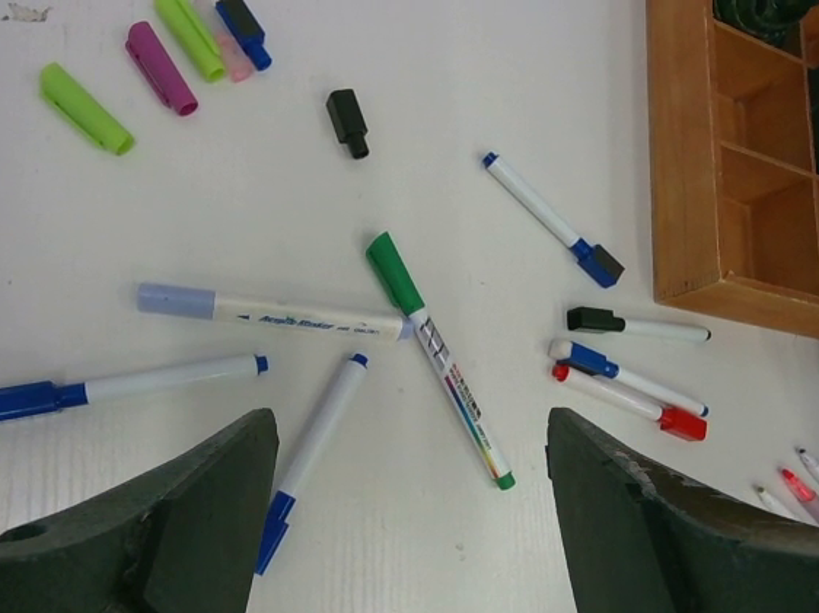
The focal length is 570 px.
* **distance, fingertips to the green-capped pen at x=385, y=261:** 6 inches
* **the blue-ended pen at x=32, y=399 left/right of gripper:** left
* **sideways alignment to the pink cap at x=142, y=44:** left by 5 inches
